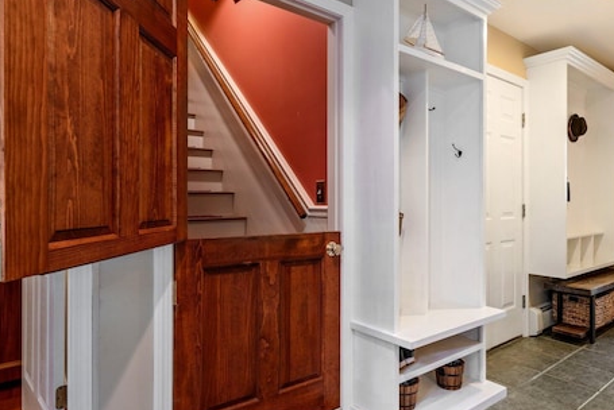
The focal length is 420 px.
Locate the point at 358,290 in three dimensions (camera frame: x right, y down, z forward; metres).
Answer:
(0.27, 0.43, 2.12)

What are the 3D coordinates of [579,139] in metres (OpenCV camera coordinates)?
(2.65, -0.64, 3.83)

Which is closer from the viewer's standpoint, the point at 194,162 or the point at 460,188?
the point at 460,188

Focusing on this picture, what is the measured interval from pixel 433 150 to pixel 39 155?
2.16 m

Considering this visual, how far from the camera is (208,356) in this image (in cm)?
180

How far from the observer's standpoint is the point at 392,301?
1926 millimetres

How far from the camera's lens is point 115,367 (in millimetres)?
1615

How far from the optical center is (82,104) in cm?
99

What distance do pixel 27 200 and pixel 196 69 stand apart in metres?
3.34

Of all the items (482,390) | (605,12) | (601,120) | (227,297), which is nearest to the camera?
(227,297)

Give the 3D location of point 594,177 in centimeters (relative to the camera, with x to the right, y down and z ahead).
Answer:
(282, -27, 385)

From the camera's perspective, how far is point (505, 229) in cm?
308

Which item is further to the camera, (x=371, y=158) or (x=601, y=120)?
(x=601, y=120)

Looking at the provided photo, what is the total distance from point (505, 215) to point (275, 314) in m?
2.04

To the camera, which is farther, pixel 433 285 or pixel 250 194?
pixel 250 194

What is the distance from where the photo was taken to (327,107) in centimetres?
232

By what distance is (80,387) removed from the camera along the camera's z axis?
1.57 meters

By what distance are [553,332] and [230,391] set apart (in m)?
2.69

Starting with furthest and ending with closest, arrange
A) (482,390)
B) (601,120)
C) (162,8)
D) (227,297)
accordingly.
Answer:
1. (601,120)
2. (482,390)
3. (227,297)
4. (162,8)

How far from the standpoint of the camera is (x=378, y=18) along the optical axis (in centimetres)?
196

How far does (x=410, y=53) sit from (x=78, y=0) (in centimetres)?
147

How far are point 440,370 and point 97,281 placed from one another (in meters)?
1.80

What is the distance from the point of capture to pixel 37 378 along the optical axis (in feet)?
6.71
